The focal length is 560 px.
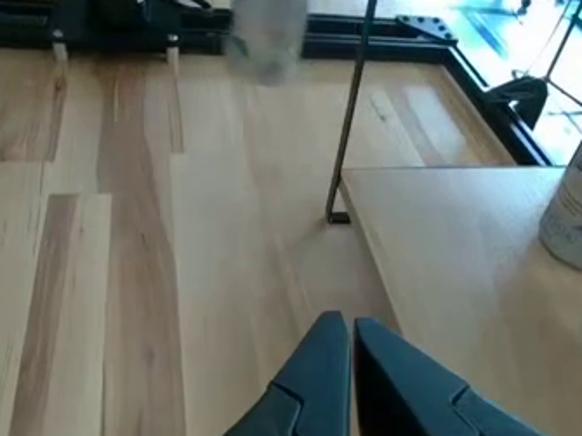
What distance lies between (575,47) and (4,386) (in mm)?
3378

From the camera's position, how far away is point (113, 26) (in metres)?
0.574

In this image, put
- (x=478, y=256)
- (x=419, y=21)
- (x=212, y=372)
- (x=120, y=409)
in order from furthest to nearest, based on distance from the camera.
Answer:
(x=419, y=21), (x=478, y=256), (x=212, y=372), (x=120, y=409)

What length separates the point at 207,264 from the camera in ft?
1.274

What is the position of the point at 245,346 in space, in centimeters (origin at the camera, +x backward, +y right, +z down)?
(-34.2, -2.7, 7.9)

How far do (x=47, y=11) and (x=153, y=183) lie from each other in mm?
287

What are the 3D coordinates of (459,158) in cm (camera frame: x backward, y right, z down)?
(-52.5, 15.8, -5.5)

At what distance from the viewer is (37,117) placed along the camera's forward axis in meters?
0.489

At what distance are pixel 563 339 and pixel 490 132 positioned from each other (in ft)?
0.978

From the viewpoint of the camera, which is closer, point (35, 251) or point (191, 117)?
point (35, 251)

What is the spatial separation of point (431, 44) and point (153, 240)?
0.430 m

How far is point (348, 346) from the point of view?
0.087 metres

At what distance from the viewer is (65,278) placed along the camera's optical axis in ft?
1.194

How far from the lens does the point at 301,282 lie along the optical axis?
1.269 feet

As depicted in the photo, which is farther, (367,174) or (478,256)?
(367,174)

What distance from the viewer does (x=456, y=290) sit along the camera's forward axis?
336 millimetres

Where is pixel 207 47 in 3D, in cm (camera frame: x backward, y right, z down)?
(-60.8, -8.8, -18.0)

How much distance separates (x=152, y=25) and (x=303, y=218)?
0.941 feet

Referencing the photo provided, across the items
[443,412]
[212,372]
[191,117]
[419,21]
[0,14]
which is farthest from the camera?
[419,21]

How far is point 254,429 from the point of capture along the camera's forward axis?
6.1cm

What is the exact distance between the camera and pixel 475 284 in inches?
13.45

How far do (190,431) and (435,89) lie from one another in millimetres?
460

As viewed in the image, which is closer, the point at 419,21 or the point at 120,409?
the point at 120,409
